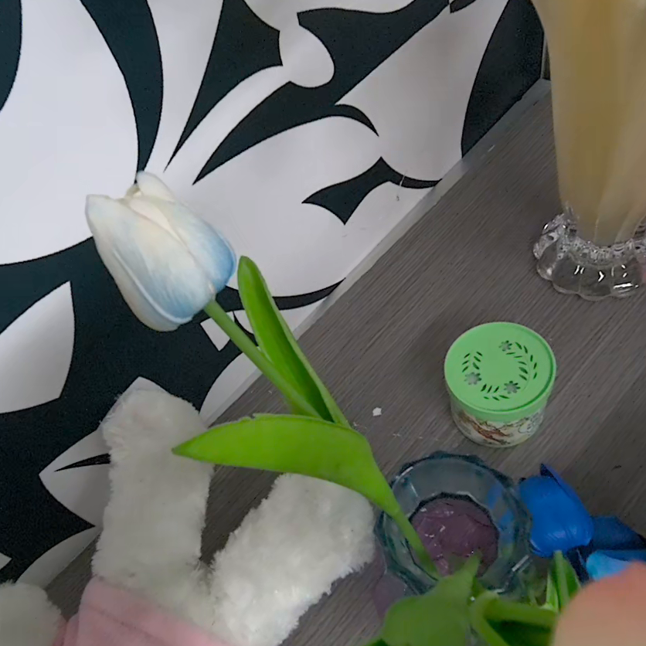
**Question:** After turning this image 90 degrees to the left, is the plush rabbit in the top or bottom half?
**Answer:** bottom

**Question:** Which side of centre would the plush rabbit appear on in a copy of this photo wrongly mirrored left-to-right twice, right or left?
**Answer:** left

